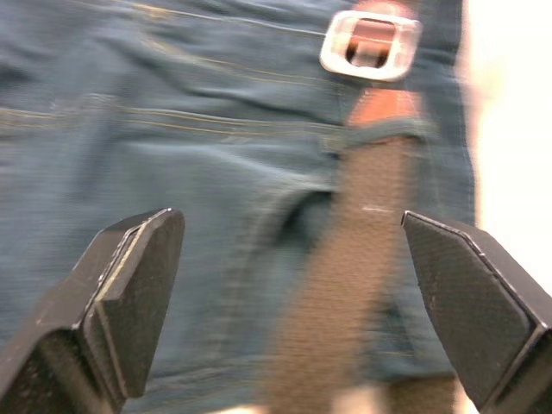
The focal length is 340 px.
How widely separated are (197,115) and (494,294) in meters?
0.19

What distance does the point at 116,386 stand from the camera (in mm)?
66

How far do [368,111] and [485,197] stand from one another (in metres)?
0.09

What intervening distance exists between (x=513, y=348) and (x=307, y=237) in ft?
0.38

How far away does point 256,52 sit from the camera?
0.24m

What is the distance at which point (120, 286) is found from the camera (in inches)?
2.48

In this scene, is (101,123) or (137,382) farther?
(101,123)

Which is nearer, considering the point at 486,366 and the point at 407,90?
the point at 486,366

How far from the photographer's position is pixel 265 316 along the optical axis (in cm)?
15.7

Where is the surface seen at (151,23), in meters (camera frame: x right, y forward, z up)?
(-0.096, 0.258, 0.139)

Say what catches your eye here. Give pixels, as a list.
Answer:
- woven strap (345, 294)

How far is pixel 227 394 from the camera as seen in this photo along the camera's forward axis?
14.4cm

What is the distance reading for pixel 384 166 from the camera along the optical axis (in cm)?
18.9

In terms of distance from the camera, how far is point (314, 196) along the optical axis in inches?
7.30

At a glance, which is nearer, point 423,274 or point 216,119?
point 423,274

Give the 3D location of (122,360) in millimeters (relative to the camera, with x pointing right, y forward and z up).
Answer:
(-30, 66, -30)

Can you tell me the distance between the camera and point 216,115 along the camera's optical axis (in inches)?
8.55

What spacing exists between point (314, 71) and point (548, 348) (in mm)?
206
